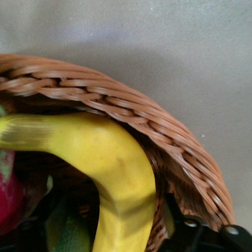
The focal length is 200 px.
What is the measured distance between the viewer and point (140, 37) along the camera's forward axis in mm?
139

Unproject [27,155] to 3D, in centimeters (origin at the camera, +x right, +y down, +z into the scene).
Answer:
(-7.6, 2.2, 15.6)

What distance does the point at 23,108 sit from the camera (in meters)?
0.119

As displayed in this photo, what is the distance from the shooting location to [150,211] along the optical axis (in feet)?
0.426

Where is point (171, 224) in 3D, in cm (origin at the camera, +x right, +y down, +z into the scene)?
(2.7, 5.9, 12.0)

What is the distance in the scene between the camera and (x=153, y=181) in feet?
0.412

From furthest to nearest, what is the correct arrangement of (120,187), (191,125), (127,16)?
(191,125), (127,16), (120,187)

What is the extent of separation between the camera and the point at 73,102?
0.106m

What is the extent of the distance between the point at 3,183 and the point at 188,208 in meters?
0.120

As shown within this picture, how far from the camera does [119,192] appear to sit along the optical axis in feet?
0.374

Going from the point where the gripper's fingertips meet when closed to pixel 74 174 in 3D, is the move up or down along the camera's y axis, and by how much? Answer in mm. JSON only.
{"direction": "up", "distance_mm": 20}

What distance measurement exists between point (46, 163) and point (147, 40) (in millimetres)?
120

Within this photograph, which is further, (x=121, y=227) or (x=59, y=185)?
(x=59, y=185)

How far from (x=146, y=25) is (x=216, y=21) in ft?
0.154

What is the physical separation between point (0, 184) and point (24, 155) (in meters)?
0.046

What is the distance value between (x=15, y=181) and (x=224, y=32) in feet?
0.553

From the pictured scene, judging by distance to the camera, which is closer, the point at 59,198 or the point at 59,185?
the point at 59,198

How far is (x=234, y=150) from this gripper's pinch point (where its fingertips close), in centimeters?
10.9

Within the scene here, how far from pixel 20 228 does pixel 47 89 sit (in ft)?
0.249

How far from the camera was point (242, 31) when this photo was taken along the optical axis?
0.135m

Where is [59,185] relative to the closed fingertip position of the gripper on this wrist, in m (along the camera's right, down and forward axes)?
(-0.047, -0.011, 0.006)

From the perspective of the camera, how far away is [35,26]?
13.8 centimetres

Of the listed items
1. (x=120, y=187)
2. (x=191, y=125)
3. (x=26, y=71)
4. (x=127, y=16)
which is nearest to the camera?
(x=26, y=71)

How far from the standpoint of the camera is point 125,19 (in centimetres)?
13.5

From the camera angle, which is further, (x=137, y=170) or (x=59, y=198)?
(x=59, y=198)

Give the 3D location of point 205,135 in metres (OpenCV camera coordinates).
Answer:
(0.066, 0.008, 0.167)

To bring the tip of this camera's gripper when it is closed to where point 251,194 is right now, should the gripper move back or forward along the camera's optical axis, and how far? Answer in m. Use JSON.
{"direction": "forward", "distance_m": 0.026}
